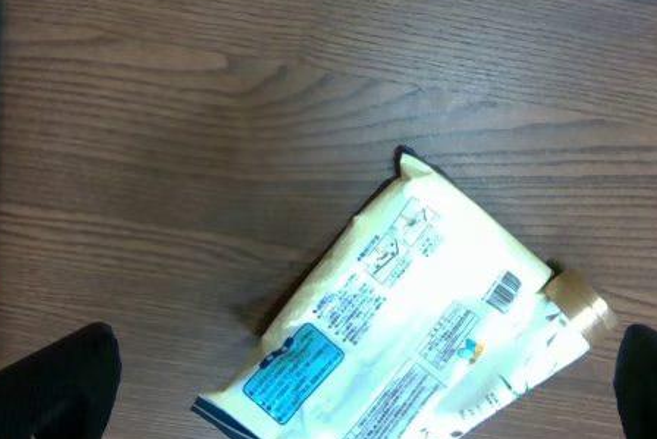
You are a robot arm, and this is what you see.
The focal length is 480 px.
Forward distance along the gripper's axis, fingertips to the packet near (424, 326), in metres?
0.164 metres.
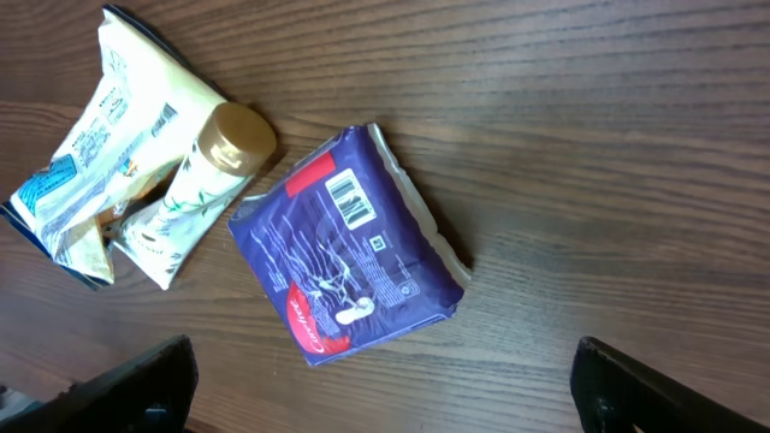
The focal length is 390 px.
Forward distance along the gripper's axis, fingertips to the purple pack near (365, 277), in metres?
0.129 metres.
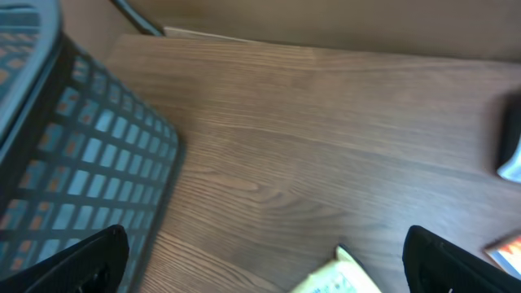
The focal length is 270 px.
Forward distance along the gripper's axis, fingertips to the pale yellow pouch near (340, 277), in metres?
0.145 metres.
